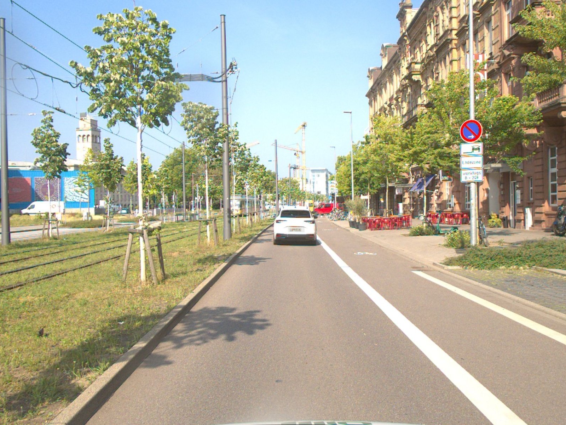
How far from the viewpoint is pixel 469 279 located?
12.6 metres

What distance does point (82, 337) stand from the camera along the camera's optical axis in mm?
6273

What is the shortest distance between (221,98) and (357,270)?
14.0m

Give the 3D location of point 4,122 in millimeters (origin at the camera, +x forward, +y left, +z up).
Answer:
(26139, 12619, 3893)

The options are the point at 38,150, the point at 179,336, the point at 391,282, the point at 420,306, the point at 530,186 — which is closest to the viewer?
the point at 179,336

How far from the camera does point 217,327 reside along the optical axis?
7328mm

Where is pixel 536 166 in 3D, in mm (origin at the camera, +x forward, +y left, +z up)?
(26925, -12055, 2057)

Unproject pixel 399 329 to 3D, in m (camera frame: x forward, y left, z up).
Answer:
(7.27, -1.49, -1.43)

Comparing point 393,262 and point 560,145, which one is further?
point 560,145

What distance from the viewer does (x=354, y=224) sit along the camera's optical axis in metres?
40.1

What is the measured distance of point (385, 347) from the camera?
6.33 metres

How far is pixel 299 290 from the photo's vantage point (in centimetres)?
1074

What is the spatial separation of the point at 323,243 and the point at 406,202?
112 ft

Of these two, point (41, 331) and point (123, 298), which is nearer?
point (41, 331)

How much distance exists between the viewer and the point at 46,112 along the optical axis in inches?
1216

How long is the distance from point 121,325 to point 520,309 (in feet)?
19.6

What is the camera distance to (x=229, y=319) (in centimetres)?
773

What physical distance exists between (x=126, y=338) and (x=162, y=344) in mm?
416

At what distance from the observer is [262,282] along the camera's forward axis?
11.8 m

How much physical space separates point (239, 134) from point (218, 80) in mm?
5063

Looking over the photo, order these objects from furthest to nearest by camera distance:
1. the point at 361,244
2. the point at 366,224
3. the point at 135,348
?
the point at 366,224
the point at 361,244
the point at 135,348

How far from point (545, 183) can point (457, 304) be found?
1962 centimetres

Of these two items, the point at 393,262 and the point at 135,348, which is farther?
the point at 393,262
